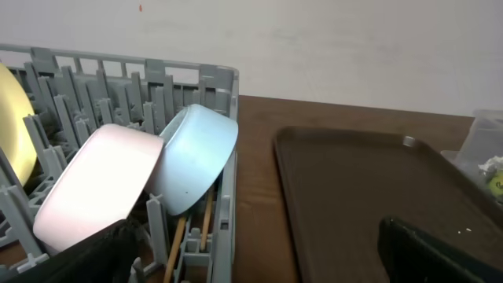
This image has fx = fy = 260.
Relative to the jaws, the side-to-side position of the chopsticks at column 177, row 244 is 0.071m to the left.
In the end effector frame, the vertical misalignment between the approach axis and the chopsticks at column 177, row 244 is 0.119m down.
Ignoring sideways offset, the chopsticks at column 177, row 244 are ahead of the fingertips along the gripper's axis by 0.101m.
